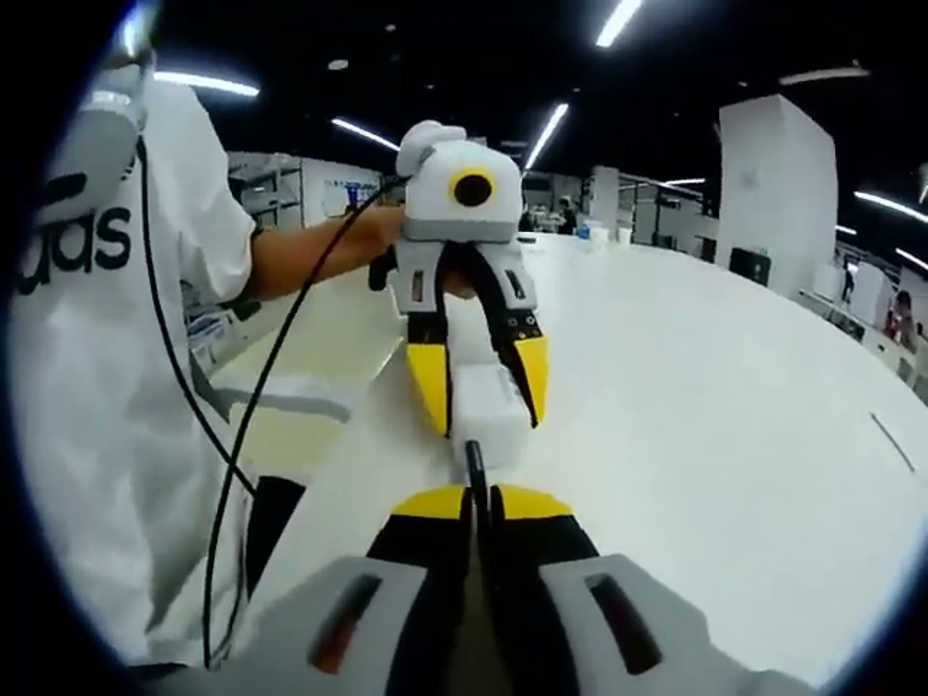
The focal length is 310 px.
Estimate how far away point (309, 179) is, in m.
4.055
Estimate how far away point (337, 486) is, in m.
0.137
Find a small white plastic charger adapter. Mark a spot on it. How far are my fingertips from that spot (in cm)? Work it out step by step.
Where the fingertips would meet: at (506, 478), depth ≈ 12.8 cm
Small white plastic charger adapter: at (490, 413), depth ≈ 14.6 cm
Forward = object depth − fingertip depth = 14.6 − 12.8 = 1.8 cm
Right of the fingertips ≈ -0.6 cm
Down from the fingertips ≈ -2.6 cm
Distance = √(forward² + right² + down²) = √(1.8² + (-0.6)² + (-2.6)²) = 3.2 cm
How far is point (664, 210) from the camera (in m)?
5.128
